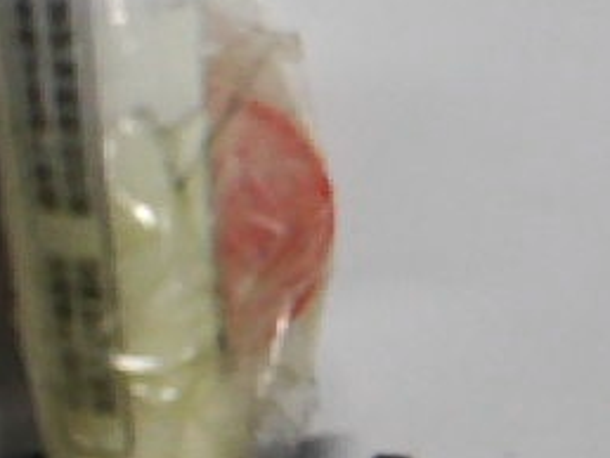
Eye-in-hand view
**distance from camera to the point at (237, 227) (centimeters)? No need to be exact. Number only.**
10

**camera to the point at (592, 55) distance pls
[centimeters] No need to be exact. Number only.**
12

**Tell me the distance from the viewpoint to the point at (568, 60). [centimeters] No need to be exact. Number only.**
11

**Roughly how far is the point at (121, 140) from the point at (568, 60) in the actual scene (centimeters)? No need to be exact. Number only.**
6

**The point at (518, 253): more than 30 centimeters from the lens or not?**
no

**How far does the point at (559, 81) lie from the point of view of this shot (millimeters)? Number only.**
115

